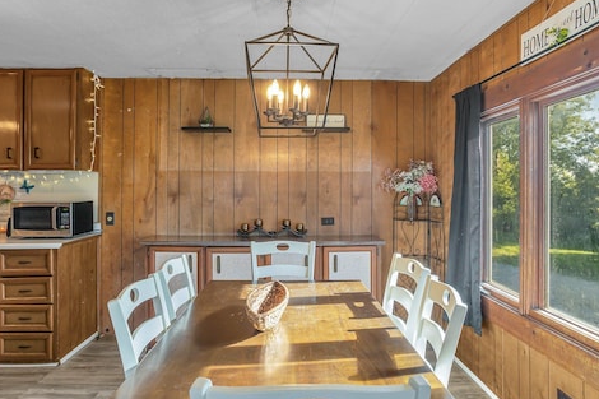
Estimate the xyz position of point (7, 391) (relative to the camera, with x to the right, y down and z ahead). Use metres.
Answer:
(-1.95, 1.28, 2.98)

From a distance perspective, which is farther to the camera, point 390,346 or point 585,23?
point 585,23

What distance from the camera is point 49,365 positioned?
11.2ft

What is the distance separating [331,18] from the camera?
8.88ft

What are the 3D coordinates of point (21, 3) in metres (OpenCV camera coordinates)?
(-1.58, -1.11, 2.50)

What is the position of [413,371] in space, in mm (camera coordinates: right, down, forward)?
(350, 528, 1374)

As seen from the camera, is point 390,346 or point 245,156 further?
point 245,156

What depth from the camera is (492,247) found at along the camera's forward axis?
3.16m

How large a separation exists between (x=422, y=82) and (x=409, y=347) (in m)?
3.21

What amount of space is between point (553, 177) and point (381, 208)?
75.4 inches

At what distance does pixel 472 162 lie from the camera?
308cm

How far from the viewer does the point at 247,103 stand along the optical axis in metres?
4.17

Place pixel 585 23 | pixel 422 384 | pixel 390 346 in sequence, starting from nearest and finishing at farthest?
pixel 422 384 → pixel 390 346 → pixel 585 23

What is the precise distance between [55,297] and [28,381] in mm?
604

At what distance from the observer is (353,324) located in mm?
1852

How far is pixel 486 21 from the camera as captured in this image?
272 centimetres

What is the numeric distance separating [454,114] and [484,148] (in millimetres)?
559

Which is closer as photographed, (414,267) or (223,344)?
(223,344)

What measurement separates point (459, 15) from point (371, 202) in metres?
1.97

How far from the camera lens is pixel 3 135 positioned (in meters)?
3.76

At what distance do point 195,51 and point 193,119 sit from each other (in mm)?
904

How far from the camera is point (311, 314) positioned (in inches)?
79.0

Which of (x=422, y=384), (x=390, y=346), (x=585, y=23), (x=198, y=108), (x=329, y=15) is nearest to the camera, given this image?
(x=422, y=384)
